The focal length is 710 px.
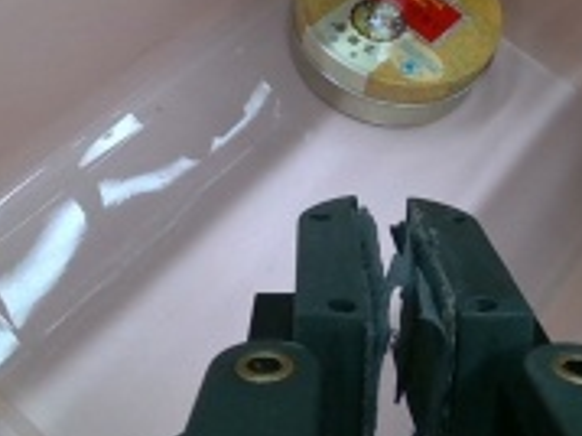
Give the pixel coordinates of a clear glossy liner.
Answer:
(89, 206)

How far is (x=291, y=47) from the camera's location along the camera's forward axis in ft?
0.81

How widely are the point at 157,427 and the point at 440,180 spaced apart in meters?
0.12

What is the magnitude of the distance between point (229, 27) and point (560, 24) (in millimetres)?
115

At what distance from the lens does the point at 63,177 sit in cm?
21.6

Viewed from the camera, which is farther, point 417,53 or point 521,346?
point 417,53

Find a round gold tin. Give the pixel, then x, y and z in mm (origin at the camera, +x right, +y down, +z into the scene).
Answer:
[398,17], at (35, -65, 228)

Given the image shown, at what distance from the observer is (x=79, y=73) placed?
21.2 centimetres

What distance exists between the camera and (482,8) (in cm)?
23.4

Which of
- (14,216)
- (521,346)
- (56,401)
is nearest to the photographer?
(521,346)

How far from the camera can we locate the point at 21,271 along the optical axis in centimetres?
20.1

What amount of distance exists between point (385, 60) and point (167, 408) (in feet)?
0.40

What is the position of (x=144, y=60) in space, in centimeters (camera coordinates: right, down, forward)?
(-4.7, -5.1, 23.3)

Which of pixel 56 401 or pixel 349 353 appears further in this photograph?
pixel 56 401

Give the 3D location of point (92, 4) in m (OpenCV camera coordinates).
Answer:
(-0.055, -0.059, 0.199)

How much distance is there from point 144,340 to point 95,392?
18 millimetres

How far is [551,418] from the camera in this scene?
63 mm

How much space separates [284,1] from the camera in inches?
10.15

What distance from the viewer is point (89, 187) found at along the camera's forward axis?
0.706ft
